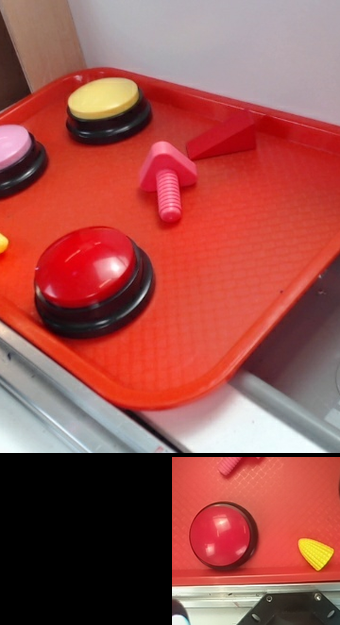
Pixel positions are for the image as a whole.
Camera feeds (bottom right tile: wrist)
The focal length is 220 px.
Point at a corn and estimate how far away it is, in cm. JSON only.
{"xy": [315, 553], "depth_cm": 27.1}
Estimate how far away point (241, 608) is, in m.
0.290
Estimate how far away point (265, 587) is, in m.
0.284
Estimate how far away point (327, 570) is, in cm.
27.8
